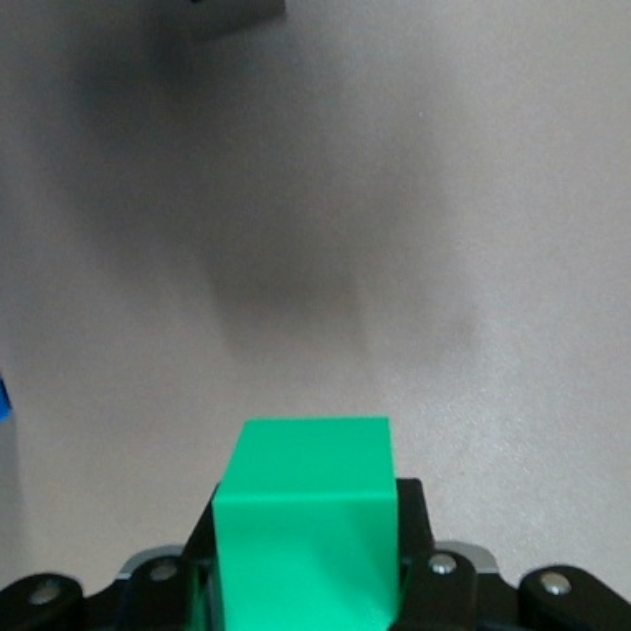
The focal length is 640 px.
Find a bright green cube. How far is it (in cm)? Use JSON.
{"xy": [308, 493], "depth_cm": 12.1}
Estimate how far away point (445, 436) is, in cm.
24.0
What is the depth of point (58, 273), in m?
0.24
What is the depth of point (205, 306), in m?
0.24
